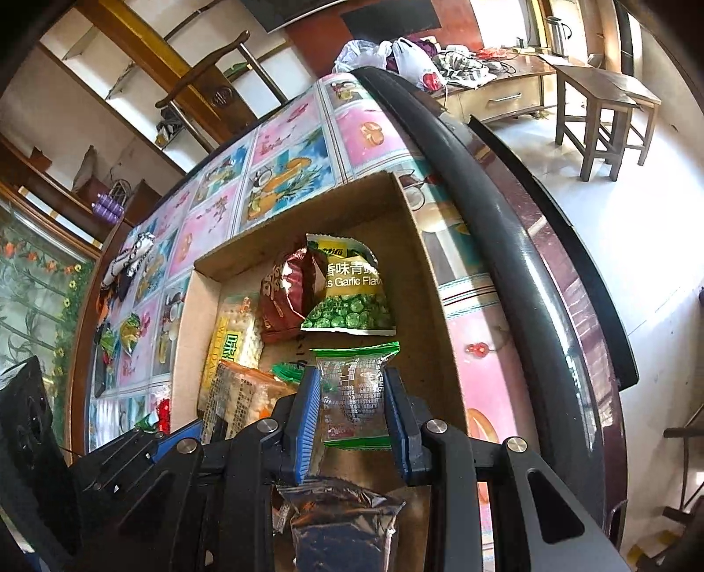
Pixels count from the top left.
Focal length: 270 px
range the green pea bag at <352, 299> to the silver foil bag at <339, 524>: 12.1 cm
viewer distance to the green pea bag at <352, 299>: 15.3 cm
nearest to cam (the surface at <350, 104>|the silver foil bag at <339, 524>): the silver foil bag at <339, 524>
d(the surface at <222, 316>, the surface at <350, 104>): 30.3 cm
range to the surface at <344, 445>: 11.2 cm
